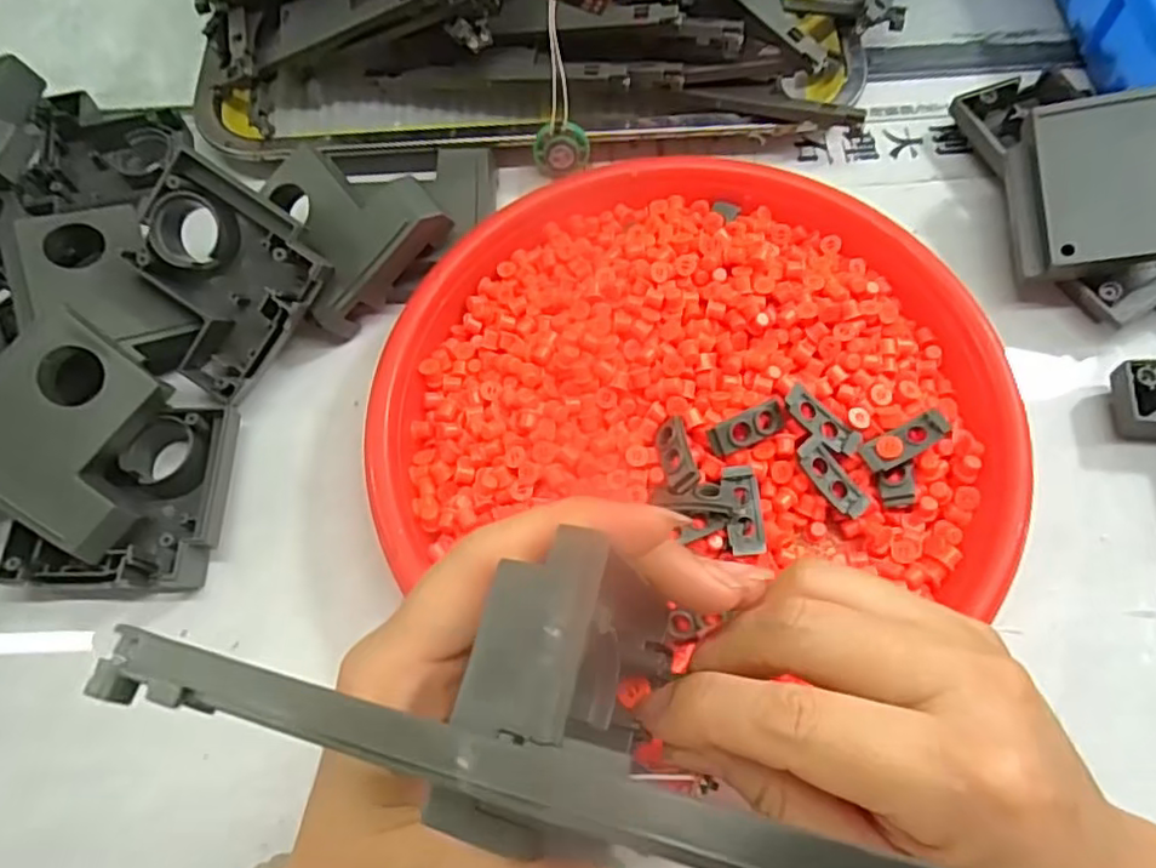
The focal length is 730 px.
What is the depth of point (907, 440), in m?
0.284
